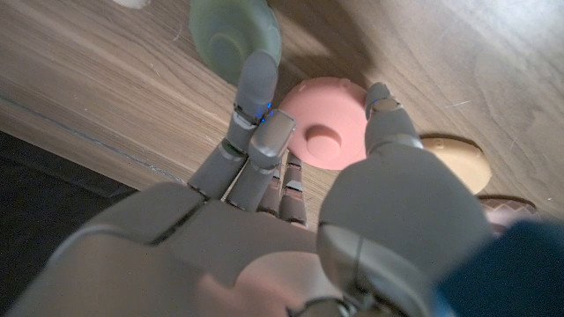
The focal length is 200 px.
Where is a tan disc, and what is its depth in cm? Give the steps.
Location: (459, 154)
Opposite edges: (441, 138), (487, 182)
Size in pixels = √((487 − 441)² + (182 − 138)²) = 64 px
Physical size ≈ 5.4 cm
Distance from the camera = focal length × physical size ÷ size in pixels = 200 × 5.4 ÷ 64 = 16.9 cm
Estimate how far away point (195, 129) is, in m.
0.259
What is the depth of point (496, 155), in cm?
16.6
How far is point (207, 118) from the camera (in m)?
0.234
